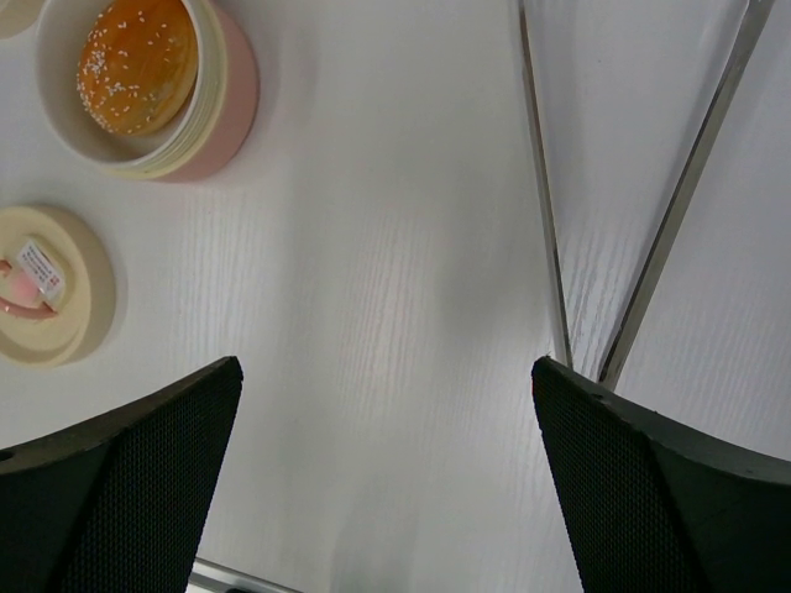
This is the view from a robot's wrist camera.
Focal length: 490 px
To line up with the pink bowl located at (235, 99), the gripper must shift left.
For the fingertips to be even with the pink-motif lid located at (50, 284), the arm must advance 14 centimeters.
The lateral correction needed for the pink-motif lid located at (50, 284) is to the left.
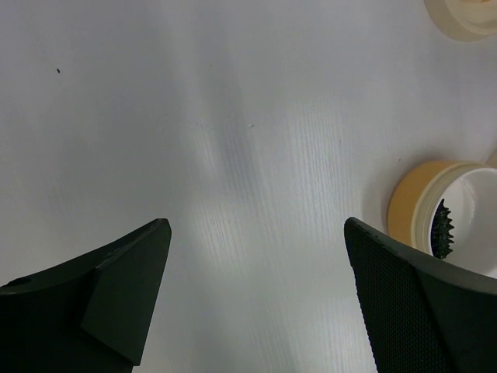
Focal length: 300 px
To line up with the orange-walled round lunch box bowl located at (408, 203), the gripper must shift right.
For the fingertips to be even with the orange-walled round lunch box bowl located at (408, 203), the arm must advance 9 centimeters.
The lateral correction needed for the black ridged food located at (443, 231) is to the right.
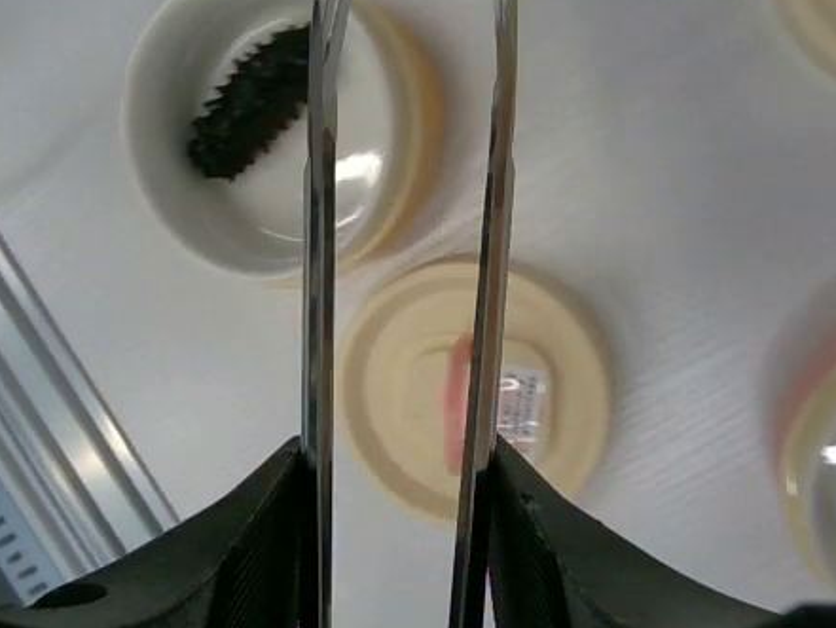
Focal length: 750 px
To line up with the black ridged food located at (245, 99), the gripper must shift left.
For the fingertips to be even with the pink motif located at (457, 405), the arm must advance 10 centimeters.
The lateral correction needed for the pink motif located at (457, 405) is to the right.
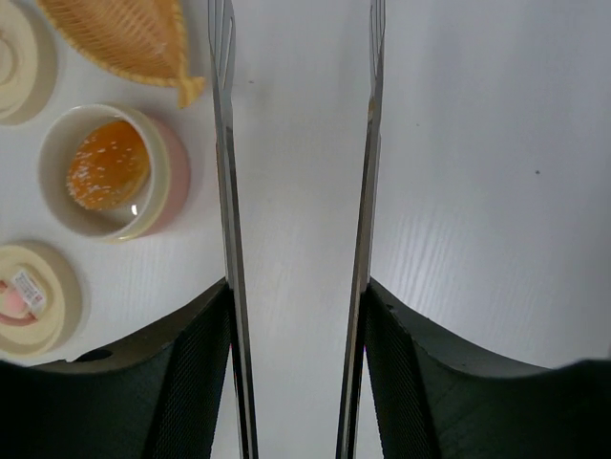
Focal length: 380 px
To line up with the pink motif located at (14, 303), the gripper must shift left.
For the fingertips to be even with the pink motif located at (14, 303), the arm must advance 10 centimeters.
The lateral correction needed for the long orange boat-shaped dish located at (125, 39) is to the left.
